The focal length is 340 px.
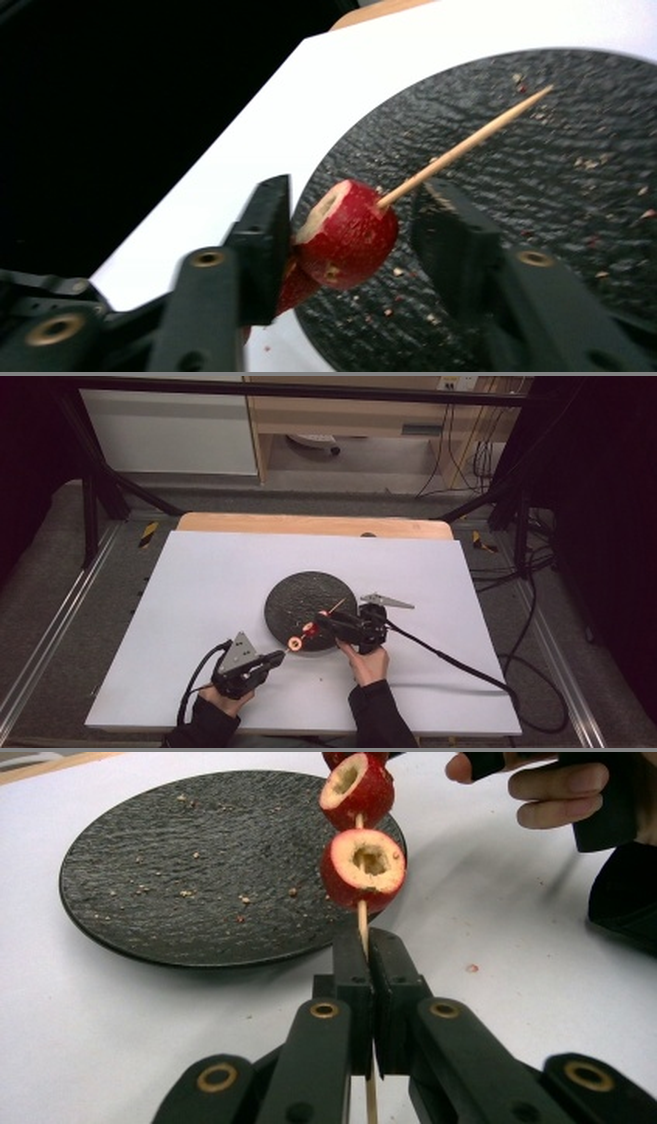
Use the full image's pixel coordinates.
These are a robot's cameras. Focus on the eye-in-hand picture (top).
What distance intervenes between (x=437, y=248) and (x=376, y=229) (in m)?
0.02

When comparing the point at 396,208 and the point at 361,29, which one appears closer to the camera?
the point at 396,208

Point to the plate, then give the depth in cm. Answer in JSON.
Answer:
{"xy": [558, 233], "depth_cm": 13.9}

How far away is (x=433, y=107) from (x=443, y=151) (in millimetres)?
39

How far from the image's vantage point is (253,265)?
2.89 inches

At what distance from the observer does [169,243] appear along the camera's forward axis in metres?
0.38

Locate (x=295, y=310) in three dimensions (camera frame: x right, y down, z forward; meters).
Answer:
(-0.017, 0.067, 0.179)

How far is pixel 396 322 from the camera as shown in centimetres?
15.2

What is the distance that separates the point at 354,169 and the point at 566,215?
130 mm

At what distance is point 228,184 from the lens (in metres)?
0.39

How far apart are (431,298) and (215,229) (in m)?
0.24

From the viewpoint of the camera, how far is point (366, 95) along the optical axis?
33.3 cm

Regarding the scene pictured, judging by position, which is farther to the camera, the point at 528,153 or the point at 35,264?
the point at 35,264

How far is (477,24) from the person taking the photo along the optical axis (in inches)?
11.77

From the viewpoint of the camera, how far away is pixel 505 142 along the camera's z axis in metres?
0.18

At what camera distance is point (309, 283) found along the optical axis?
0.10 meters

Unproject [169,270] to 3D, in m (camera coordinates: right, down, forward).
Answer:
(-0.159, 0.085, 0.337)
